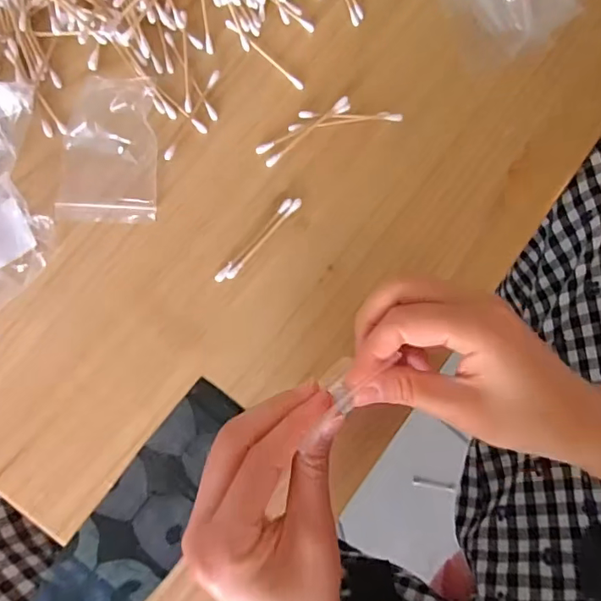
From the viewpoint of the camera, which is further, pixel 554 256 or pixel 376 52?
pixel 554 256

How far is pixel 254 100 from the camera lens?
331mm

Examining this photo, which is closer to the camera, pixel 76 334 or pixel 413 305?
pixel 413 305

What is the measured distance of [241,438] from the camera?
0.257 metres

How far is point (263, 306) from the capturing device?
13.28 inches

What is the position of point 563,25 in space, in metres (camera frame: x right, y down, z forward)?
(0.197, -0.207, 0.336)

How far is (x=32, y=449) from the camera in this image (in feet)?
1.120

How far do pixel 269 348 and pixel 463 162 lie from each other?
187 mm

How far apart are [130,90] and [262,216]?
12.0 cm

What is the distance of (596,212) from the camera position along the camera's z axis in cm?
33.9

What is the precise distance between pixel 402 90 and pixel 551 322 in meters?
0.201

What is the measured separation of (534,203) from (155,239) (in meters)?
0.265

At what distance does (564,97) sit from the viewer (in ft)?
1.122

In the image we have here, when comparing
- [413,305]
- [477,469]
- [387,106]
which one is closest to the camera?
[413,305]

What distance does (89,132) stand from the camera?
0.327 m

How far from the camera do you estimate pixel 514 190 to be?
0.338m

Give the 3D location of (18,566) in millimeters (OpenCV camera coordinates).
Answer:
(-186, 170, 369)

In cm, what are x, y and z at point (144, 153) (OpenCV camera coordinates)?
(-10.4, -10.2, 32.7)

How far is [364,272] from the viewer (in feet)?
1.107

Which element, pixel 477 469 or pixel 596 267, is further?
pixel 477 469

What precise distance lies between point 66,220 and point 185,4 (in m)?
0.176

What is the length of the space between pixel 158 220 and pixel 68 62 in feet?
0.419

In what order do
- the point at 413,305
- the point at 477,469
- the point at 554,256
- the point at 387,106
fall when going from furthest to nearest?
1. the point at 477,469
2. the point at 554,256
3. the point at 387,106
4. the point at 413,305
